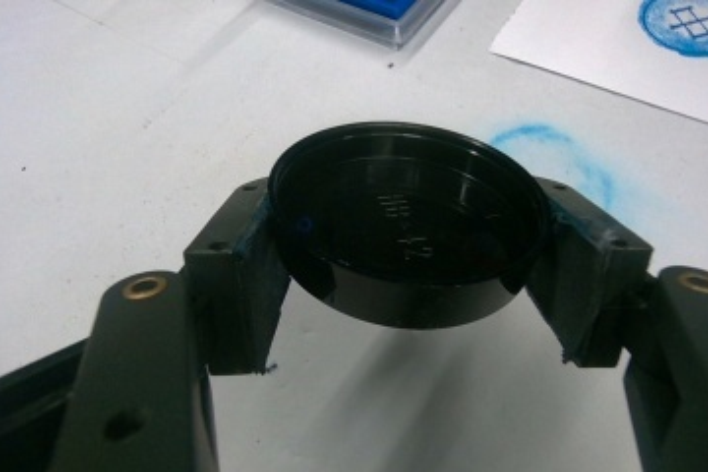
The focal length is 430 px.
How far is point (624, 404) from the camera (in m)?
0.117
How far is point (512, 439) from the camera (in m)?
0.117
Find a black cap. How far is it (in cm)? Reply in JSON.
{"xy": [410, 231], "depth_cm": 8.5}
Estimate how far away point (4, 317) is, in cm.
15.2
